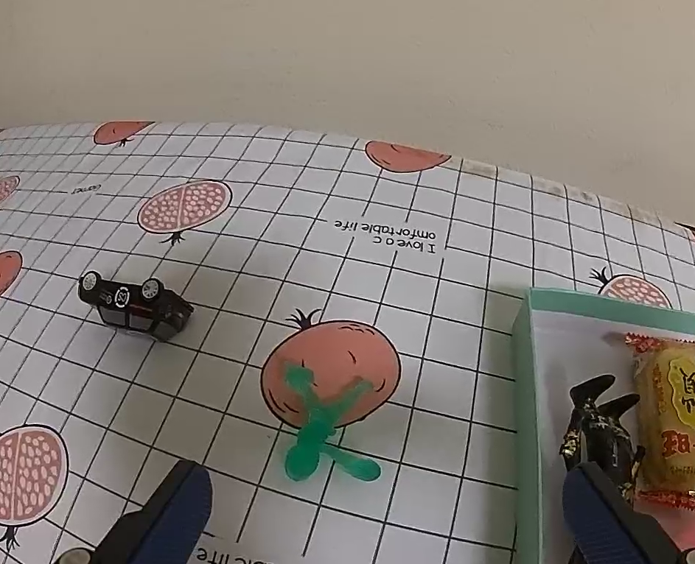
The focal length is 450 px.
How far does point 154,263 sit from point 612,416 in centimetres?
28.4

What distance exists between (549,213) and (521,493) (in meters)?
0.21

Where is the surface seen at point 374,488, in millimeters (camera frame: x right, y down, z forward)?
(11, 90, 184)

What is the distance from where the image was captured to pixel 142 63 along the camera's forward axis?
1.356 feet

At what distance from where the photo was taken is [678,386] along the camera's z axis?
0.591ft

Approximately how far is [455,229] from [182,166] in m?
0.23

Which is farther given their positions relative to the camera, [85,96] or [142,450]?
[85,96]

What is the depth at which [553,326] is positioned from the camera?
0.23 m

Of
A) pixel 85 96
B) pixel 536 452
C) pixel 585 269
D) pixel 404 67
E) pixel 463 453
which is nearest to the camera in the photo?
pixel 536 452

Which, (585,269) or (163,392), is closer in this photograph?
(163,392)

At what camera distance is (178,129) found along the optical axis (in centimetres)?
39.6

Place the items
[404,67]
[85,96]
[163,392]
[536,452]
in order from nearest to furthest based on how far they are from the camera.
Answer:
[536,452] → [163,392] → [404,67] → [85,96]

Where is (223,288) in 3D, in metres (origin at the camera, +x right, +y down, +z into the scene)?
(-0.074, 0.003, 0.263)

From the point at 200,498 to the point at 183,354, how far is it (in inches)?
5.76

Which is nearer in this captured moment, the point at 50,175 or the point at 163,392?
the point at 163,392

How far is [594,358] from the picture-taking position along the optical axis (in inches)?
8.77

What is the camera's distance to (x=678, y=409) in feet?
0.56

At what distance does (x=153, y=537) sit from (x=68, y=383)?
0.623 feet

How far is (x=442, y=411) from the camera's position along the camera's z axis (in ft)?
0.69

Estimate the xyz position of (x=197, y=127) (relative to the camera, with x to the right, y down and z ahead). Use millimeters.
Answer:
(-142, -149, 396)

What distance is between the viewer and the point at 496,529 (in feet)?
0.55

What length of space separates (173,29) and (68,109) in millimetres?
201

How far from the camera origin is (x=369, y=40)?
1.165 ft
